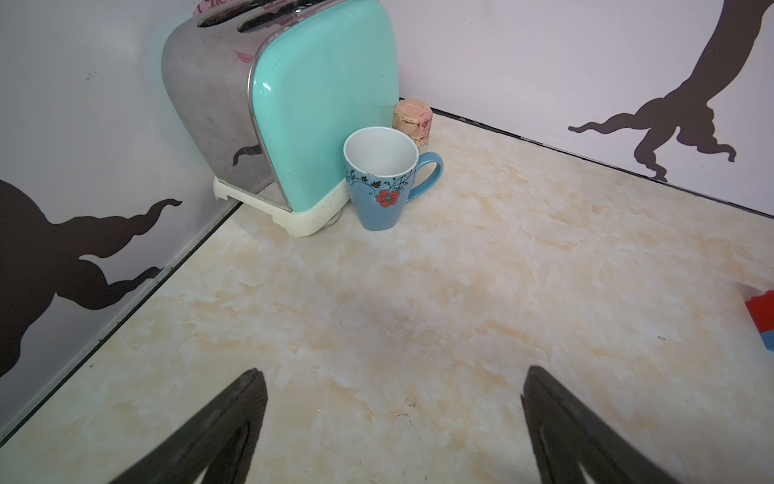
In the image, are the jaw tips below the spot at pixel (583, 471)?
No.
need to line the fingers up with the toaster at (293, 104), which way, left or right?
Left, no doubt.
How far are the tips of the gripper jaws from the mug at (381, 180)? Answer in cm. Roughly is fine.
Looks like 21 centimeters.
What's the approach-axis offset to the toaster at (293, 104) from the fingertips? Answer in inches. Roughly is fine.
About 8 inches along the axis.
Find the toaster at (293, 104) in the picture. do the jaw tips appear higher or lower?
The jaw tips are lower in the picture.
